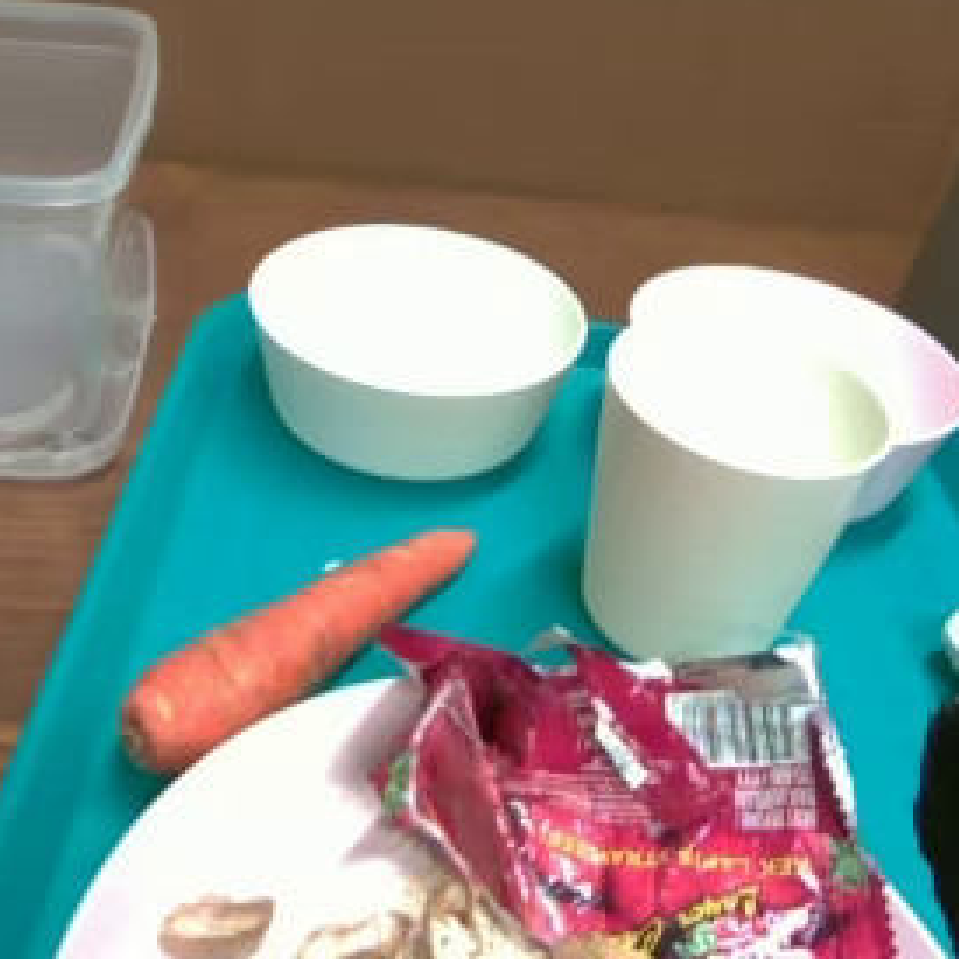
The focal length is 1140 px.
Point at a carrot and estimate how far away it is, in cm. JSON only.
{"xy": [306, 645], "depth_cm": 28.9}
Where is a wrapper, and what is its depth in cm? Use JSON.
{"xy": [642, 785], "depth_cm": 25.8}
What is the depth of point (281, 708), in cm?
28.1
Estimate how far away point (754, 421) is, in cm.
33.5
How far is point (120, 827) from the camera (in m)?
0.264
